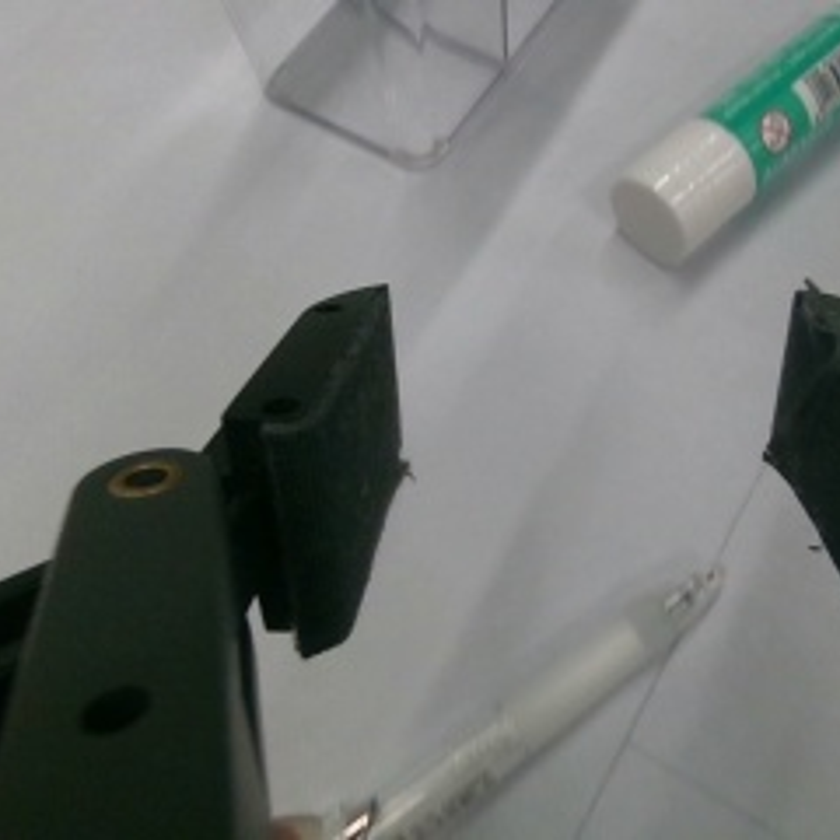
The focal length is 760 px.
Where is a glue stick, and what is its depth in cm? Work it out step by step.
Position in the image: (705, 169)
Edges: (739, 81), (801, 153)
Apparent span = √((801 − 739)² + (153 − 81)²) = 95 px
Real span ≈ 2.3 cm
Depth = focal length × real span / apparent span = 760 × 2.3 / 95 = 18.4 cm
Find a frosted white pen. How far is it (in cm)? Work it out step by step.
Position in the image: (428, 806)
Edges: (515, 695), (550, 743)
Apparent span = √((550 − 515)² + (743 − 695)²) = 59 px
Real span ≈ 1.2 cm
Depth = focal length × real span / apparent span = 760 × 1.2 / 59 = 15.5 cm
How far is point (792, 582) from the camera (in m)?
0.167
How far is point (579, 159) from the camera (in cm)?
20.8
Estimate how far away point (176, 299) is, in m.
0.194
